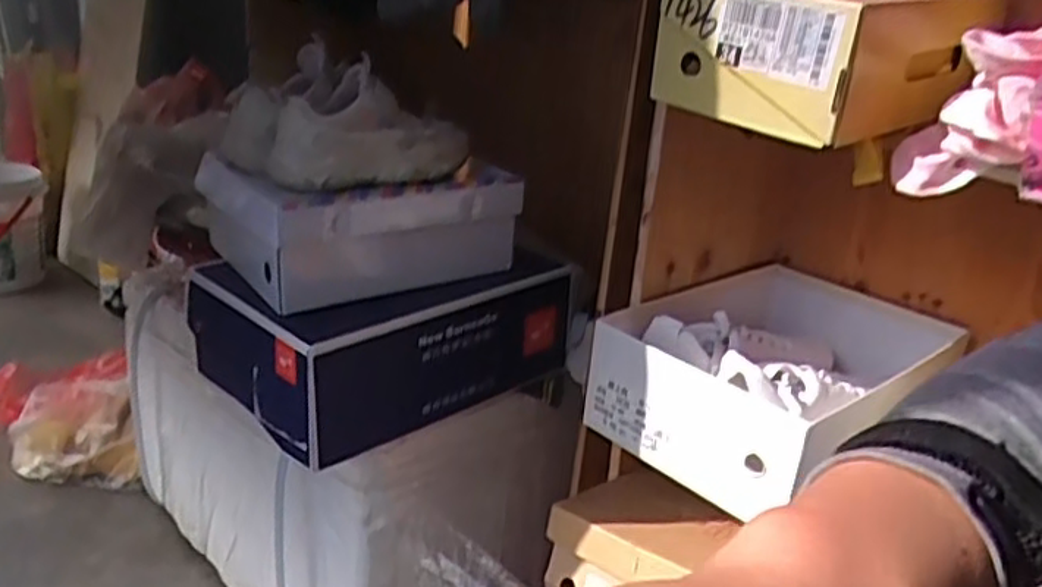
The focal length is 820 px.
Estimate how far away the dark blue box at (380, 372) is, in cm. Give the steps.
Edges: (197, 369), (565, 350)
Real span: about 38.3 cm
Span in pixels = sqrt((565 - 197)^2 + (369 - 350)^2) = 368 px
Distance = focal length * real span / span in pixels = 820 * 38.3 / 368 = 85.3 cm
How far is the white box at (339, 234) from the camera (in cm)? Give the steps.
Edges: (195, 189), (522, 197)
Real span: about 32.5 cm
Span in pixels = sqrt((522 - 195)^2 + (197 - 189)^2) = 327 px
Distance = focal length * real span / span in pixels = 820 * 32.5 / 327 = 81.5 cm
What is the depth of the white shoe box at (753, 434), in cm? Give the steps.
Edges: (590, 348), (967, 346)
Real span: about 35.0 cm
Span in pixels = sqrt((967 - 590)^2 + (348 - 346)^2) = 377 px
Distance = focal length * real span / span in pixels = 820 * 35.0 / 377 = 76.1 cm
